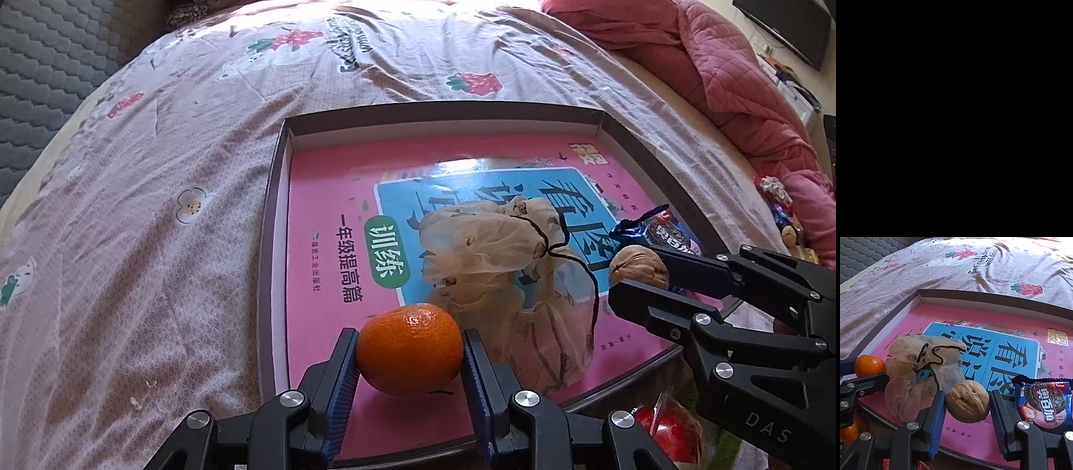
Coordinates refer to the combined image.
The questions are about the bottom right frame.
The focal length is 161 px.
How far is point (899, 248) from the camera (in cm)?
79.8
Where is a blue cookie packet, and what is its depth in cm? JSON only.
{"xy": [1048, 406], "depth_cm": 11.9}
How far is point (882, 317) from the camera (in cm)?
27.6
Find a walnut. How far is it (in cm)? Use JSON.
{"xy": [967, 401], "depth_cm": 10.7}
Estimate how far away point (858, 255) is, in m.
0.560
